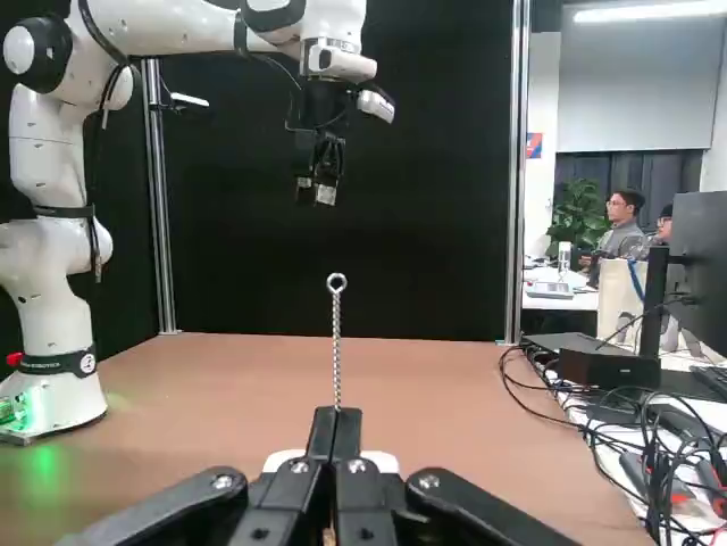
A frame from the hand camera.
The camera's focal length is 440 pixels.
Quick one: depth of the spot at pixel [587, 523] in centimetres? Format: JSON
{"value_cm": 58.3}
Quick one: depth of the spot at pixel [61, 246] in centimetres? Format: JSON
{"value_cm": 79.6}
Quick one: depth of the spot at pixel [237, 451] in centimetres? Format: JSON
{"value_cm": 76.0}
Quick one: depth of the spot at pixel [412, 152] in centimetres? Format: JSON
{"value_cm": 135.0}
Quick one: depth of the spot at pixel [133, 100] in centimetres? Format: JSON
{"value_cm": 134.1}
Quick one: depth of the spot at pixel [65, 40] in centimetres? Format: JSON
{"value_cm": 67.4}
